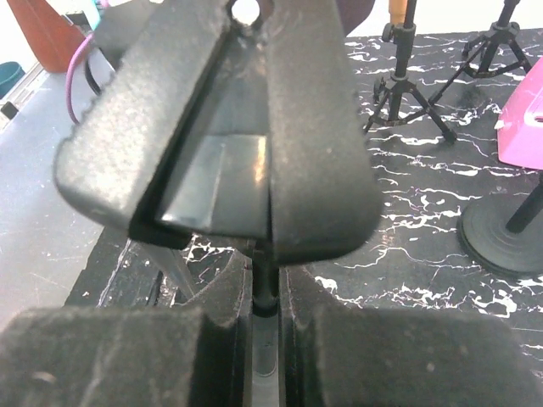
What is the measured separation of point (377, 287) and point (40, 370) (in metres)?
0.40

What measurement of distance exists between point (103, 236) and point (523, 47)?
2.520 ft

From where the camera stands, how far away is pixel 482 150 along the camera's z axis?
18.57 inches

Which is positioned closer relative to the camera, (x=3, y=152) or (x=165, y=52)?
(x=165, y=52)

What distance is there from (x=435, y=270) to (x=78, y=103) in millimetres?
762

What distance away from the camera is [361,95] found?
1.891 ft

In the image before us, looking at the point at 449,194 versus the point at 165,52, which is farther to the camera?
the point at 449,194

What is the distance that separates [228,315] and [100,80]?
842 mm

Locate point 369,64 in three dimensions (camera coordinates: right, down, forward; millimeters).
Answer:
(183, -268, 620)

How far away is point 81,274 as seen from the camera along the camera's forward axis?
0.47 metres

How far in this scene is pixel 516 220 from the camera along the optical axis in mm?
367

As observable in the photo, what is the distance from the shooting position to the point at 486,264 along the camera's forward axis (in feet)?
1.23

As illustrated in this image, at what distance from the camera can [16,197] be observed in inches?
23.09

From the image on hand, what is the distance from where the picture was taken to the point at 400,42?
1.305ft

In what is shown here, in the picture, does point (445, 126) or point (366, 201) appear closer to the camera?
point (366, 201)

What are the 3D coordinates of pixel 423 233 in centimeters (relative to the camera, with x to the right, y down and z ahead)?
(19.1, 3.4, 41.7)

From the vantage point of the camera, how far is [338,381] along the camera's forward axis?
0.03 metres

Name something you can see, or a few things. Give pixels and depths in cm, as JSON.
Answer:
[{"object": "black clip", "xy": [229, 127], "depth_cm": 6.1}]
